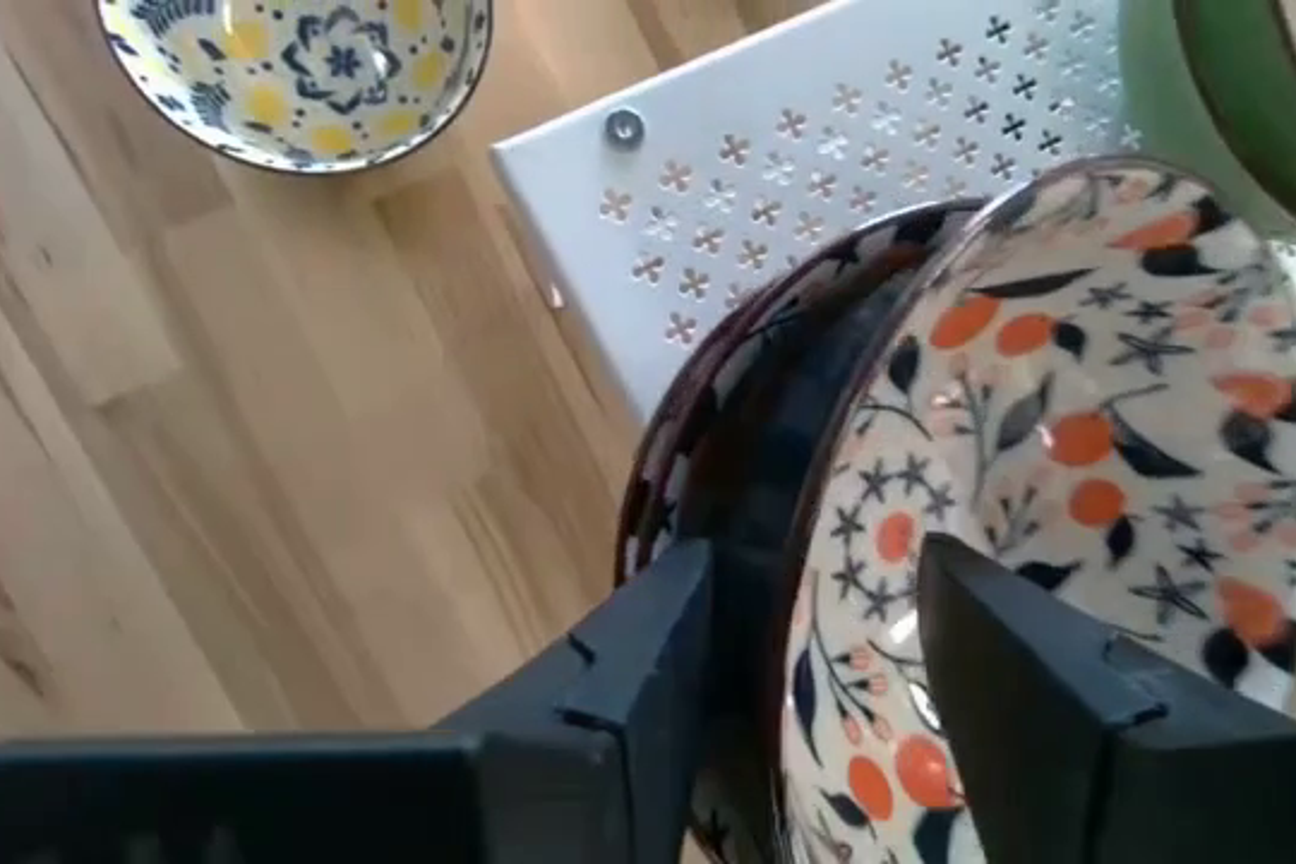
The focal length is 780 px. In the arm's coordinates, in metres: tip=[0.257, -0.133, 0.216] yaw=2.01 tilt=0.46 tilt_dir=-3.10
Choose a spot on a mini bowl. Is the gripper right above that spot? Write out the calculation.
Mini bowl: at (1047, 411)
Spot straight below the gripper: (675, 505)
Error right in the picture ≈ 0.055 m
Error up in the picture ≈ 0.025 m
Picture right, in the arm's axes = (cos(yaw), sin(yaw)) = (cos(2.01), sin(2.01)) = (-0.425, 0.905)
Picture up, in the arm's axes = (-sin(yaw), cos(yaw)) = (-0.905, -0.425)
Move = error right · picture right + error up · picture up = 0.055 · (-0.425, 0.905) + 0.025 · (-0.905, -0.425) = (-0.046, 0.039) m
Goal = tip + move = (0.257, -0.133) + (-0.046, 0.039) = (0.211, -0.094) m
Distance to move = √((-0.046)² + 0.039²) = 0.060 m
Lined up (within 0.02 m)? 0.060 ≥ 0.02, so no
